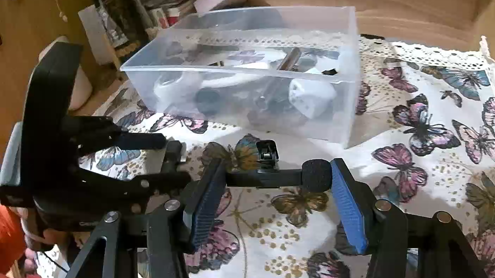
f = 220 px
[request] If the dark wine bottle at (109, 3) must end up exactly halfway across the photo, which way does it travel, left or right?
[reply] right
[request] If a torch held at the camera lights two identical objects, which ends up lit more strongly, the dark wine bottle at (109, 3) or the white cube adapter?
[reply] the white cube adapter
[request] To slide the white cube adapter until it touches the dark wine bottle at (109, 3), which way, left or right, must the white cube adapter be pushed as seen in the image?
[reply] left
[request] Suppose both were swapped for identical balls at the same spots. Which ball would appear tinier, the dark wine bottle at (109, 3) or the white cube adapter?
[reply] the dark wine bottle
